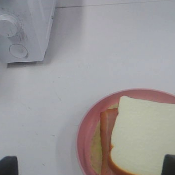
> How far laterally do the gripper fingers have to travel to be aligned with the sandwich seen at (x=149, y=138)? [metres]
Right 0.087 m
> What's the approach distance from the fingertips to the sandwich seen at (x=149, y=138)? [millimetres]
Roughly 205 mm
